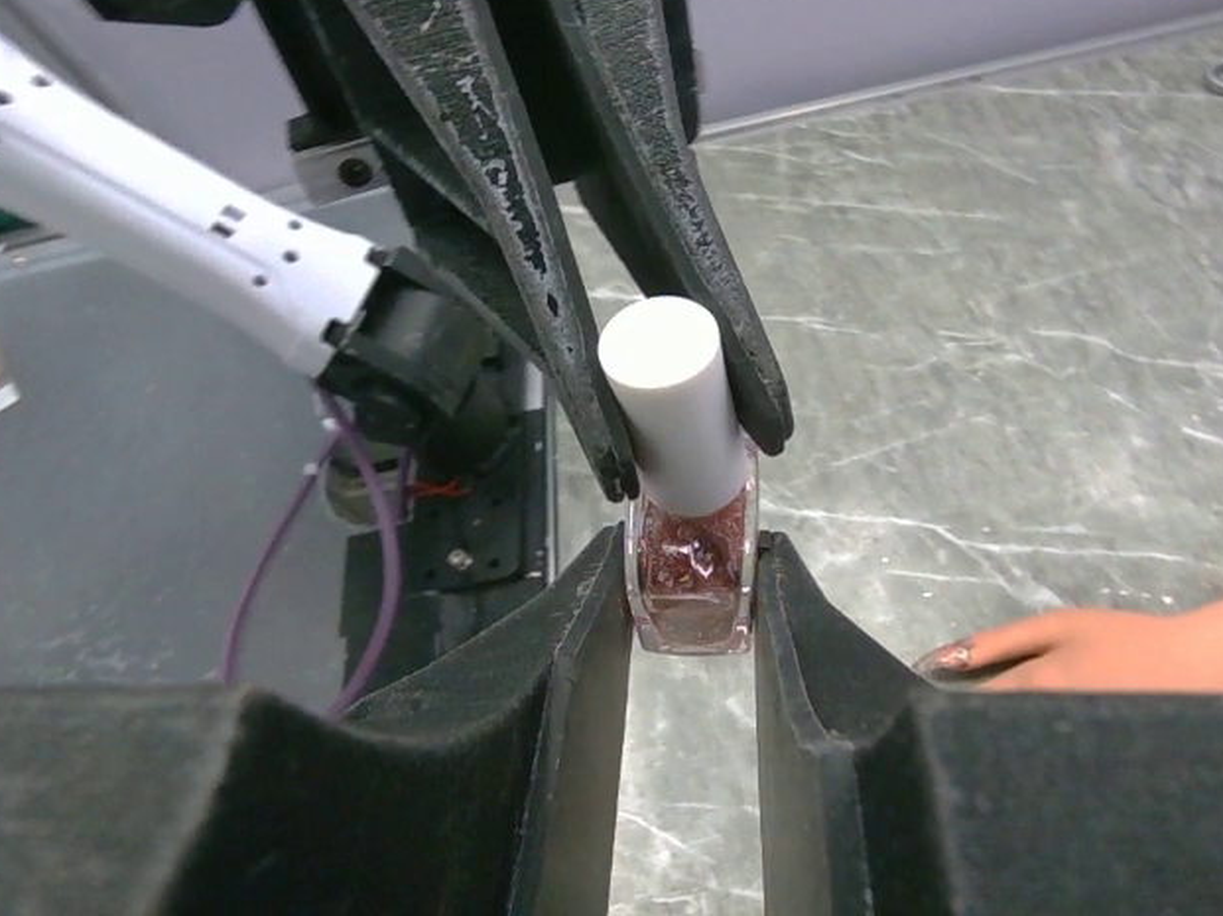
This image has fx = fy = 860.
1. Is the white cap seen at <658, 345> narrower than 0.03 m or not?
Yep.
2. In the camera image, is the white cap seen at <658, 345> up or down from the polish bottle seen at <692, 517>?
up
